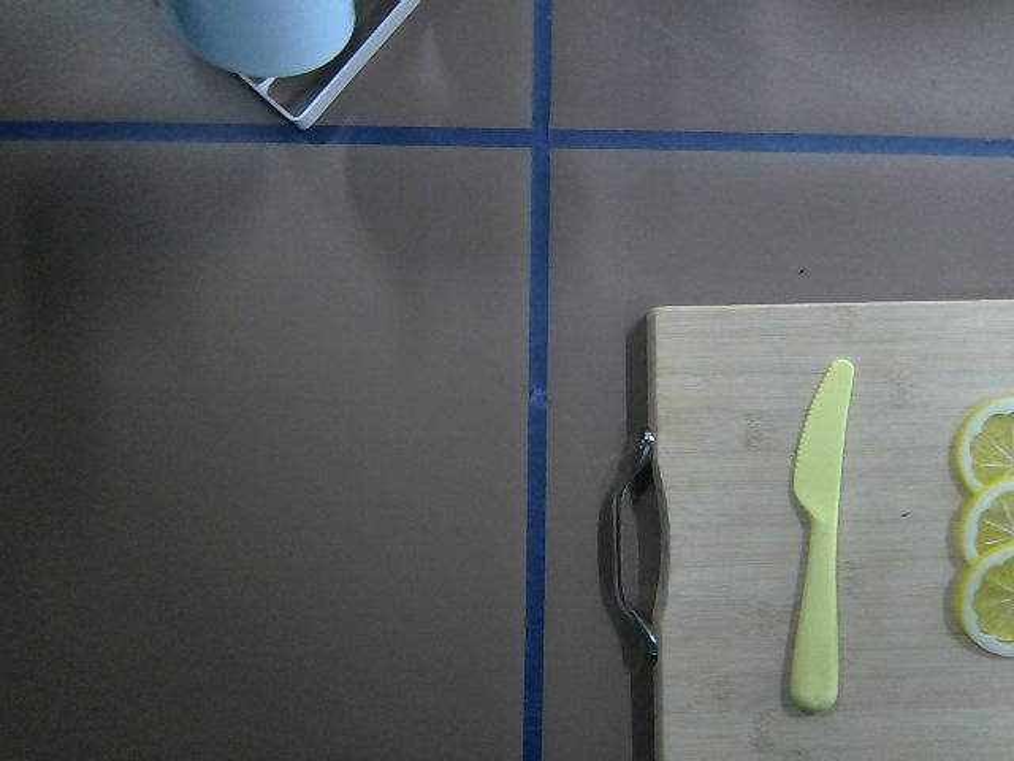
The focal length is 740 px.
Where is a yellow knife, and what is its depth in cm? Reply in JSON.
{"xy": [821, 443], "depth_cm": 36.5}
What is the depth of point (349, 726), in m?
0.371
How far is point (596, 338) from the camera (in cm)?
37.7
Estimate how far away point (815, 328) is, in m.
0.367
